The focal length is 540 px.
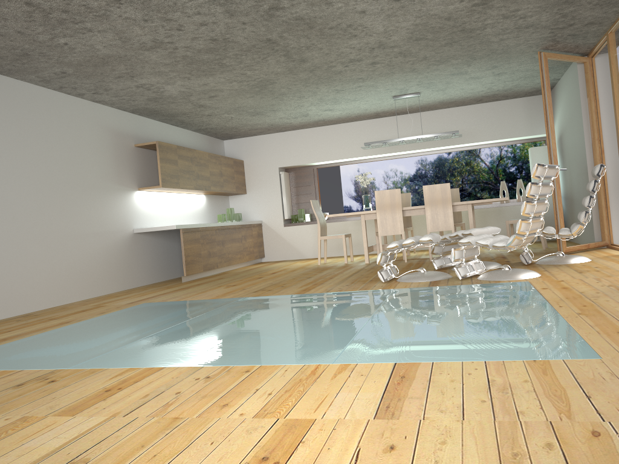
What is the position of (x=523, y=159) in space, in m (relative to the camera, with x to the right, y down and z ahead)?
(3.79, -0.99, 9.49)

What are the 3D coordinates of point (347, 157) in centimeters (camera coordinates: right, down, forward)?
(70, -108, 992)

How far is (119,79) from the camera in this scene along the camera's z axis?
5.98 m

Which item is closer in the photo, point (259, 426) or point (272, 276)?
point (259, 426)

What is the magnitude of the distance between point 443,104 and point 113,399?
7.93 m

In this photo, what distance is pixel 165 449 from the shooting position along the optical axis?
5.34ft

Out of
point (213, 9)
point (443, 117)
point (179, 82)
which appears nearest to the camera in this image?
point (213, 9)

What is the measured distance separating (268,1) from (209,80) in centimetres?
224

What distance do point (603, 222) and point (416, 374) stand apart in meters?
5.64

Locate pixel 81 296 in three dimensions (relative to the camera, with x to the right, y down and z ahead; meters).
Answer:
(-2.67, 0.95, 6.28)

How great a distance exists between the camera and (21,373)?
9.26ft

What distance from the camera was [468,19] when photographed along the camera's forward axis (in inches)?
202

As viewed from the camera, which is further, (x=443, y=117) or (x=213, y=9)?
(x=443, y=117)

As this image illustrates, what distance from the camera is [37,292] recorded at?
5.65 meters

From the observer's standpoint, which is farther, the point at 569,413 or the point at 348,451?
the point at 569,413

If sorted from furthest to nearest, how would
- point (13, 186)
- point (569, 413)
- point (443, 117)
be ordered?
point (443, 117), point (13, 186), point (569, 413)

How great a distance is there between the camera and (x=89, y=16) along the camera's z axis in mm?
4253

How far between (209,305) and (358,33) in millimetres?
2954

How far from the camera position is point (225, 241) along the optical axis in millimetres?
8711

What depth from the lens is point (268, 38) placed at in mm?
5139

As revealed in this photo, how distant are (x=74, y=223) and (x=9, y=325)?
1796 mm

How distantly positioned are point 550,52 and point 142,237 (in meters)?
5.83

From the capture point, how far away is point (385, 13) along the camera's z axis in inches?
188
